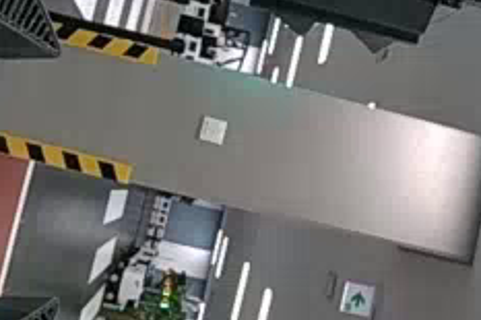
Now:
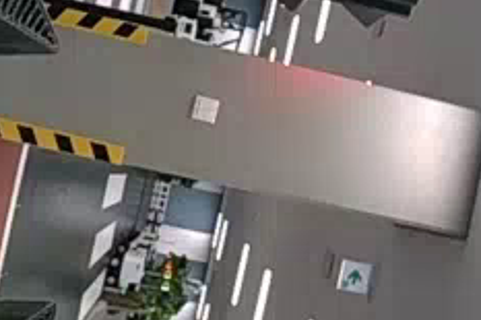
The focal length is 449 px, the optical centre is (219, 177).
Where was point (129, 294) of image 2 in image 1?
[127, 310]
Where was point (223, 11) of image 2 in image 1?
[227, 30]
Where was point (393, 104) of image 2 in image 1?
[397, 128]
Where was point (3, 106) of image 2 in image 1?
[12, 123]
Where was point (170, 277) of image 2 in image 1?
[169, 294]
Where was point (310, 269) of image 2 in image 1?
[312, 290]
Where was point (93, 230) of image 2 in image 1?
[94, 246]
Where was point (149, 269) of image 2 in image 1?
[148, 285]
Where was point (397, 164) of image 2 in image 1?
[402, 188]
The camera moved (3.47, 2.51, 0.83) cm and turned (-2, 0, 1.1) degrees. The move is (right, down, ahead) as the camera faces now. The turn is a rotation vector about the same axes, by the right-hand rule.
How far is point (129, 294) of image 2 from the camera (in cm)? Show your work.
In image 1: (127, 310)
Lens distortion: small
Corrected for the turn = (127, 310) rotated by (2, 0, -1.1) degrees = (130, 295)
Parallax in x = 130 - 129 = 1 px, too small to triangulate
Depth ~ 753.8 cm
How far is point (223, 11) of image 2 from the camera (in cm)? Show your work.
In image 1: (227, 30)
Lens distortion: small
Corrected for the turn = (227, 30) rotated by (2, 0, -1.1) degrees = (224, 12)
Parallax in x = 224 - 223 = 1 px, too small to triangulate
Depth ~ 850.0 cm
